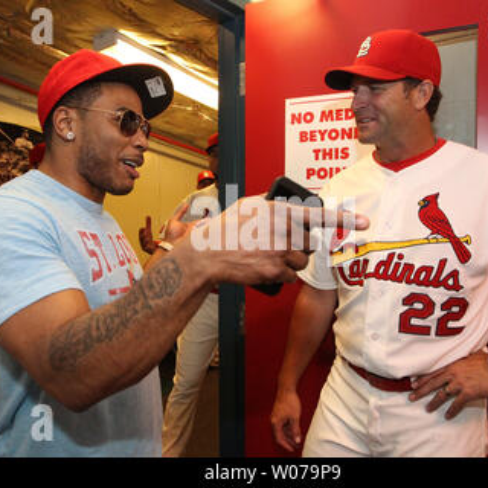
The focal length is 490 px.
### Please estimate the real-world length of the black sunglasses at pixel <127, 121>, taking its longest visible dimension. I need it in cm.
16.2 cm

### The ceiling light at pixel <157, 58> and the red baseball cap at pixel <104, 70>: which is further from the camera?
The ceiling light

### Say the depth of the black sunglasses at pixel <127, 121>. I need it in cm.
97.0 cm

